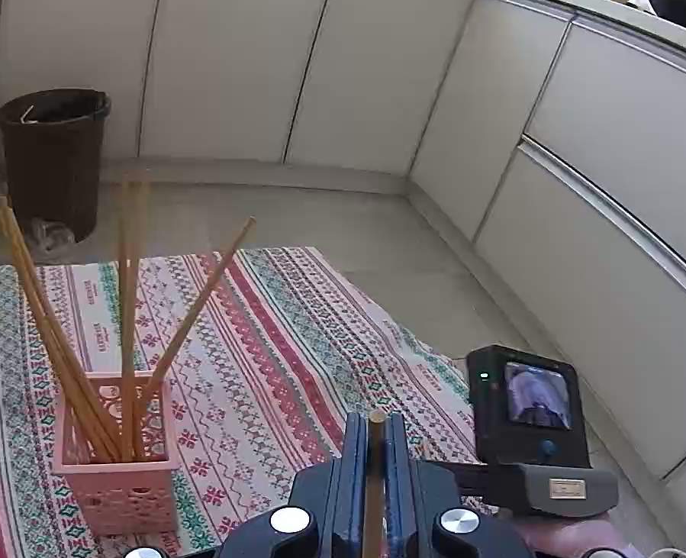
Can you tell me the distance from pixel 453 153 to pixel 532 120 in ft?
0.972

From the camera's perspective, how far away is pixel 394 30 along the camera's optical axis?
1.118 meters

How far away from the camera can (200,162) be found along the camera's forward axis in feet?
3.907

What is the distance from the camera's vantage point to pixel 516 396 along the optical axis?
27.5cm

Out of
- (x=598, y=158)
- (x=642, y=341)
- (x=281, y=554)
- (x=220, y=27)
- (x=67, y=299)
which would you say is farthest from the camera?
(x=220, y=27)

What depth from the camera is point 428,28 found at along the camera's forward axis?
1134 mm

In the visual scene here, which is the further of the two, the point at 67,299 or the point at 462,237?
the point at 462,237

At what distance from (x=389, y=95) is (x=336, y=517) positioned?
1.293 meters

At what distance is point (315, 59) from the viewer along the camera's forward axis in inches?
43.62

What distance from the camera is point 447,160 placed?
126.1 cm

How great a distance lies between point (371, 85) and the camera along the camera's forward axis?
1203 millimetres

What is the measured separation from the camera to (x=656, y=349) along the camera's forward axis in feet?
2.251

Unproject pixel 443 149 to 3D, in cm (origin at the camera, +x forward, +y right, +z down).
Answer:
(126.8, 27.7, -36.7)

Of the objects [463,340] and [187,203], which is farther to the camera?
[187,203]

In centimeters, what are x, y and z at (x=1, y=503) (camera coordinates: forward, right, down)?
(25.8, -26.6, 16.2)

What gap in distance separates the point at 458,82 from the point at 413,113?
16.2 centimetres

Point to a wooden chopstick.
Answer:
[371,526]

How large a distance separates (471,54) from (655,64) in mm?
573
